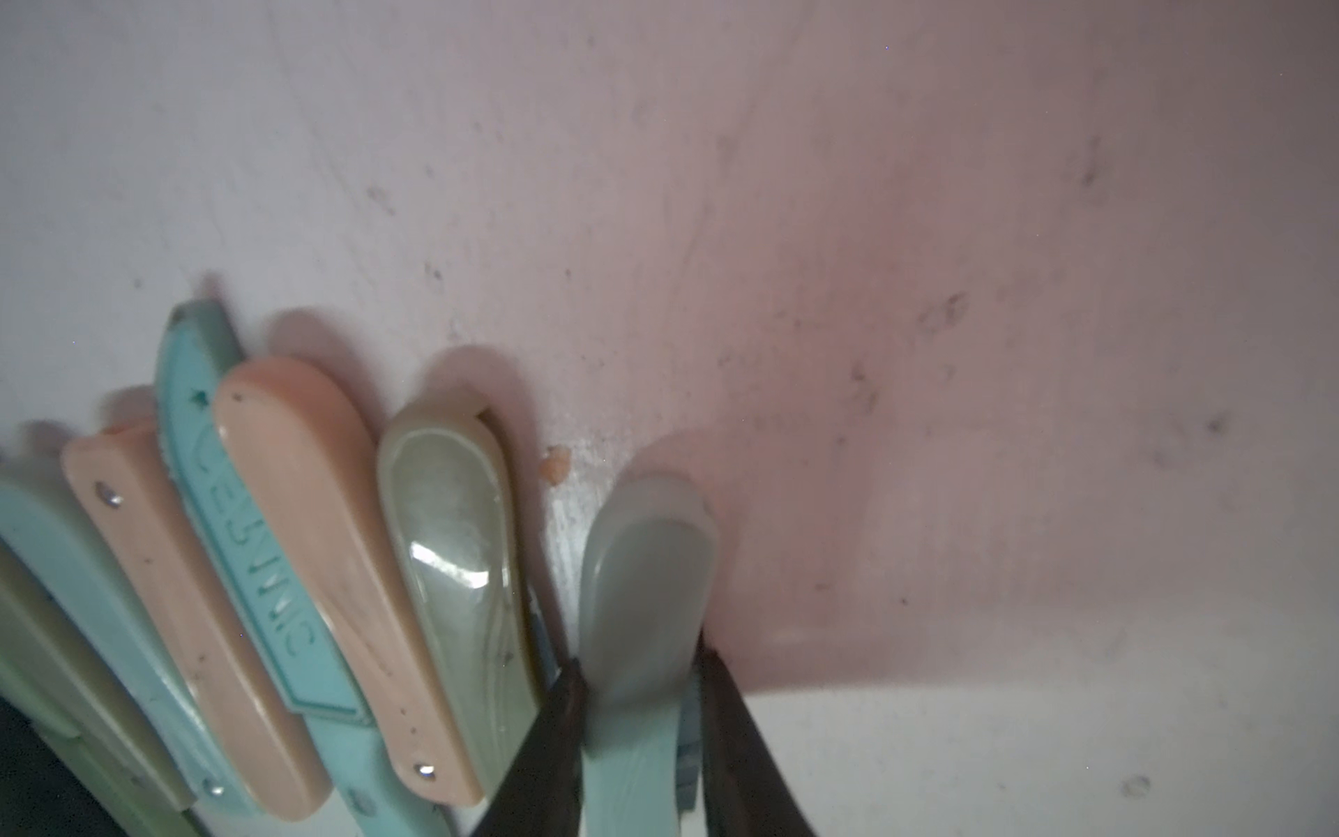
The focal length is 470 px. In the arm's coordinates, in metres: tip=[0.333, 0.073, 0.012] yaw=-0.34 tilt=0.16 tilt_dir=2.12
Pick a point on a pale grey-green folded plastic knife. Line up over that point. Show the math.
Pale grey-green folded plastic knife: at (644, 549)
Spot straight below the gripper: (655, 686)
Gap right in the picture ≈ -0.001 m
Gap up in the picture ≈ 0.036 m
Picture right, in the arm's axes = (cos(yaw), sin(yaw)) = (cos(-0.34), sin(-0.34)) = (0.943, -0.333)
Picture up, in the arm's axes = (-sin(yaw), cos(yaw)) = (0.333, 0.943)
Move = gap right × picture right + gap up × picture up = -0.001 × (0.943, -0.333) + 0.036 × (0.333, 0.943) = (0.011, 0.034) m
Goal = tip + move = (0.333, 0.073) + (0.011, 0.034) = (0.344, 0.107) m
Length of the move = √(0.011² + 0.034²) = 0.036 m
Lined up to begin with (within 0.02 m)? 0.036 ≥ 0.02, so no
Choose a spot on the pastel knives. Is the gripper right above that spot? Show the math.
Pastel knives: at (304, 549)
Spot straight below the gripper: (655, 686)
Gap right in the picture ≈ -0.064 m
Gap up in the picture ≈ 0.029 m
Picture right, in the arm's axes = (cos(yaw), sin(yaw)) = (cos(-0.34), sin(-0.34)) = (0.943, -0.333)
Picture up, in the arm's axes = (-sin(yaw), cos(yaw)) = (0.333, 0.943)
Move = gap right × picture right + gap up × picture up = -0.064 × (0.943, -0.333) + 0.029 × (0.333, 0.943) = (-0.051, 0.049) m
Goal = tip + move = (0.333, 0.073) + (-0.051, 0.049) = (0.282, 0.122) m
Length of the move = √((-0.051)² + 0.049²) = 0.071 m
Lined up (within 0.02 m)? 0.071 ≥ 0.02, so no
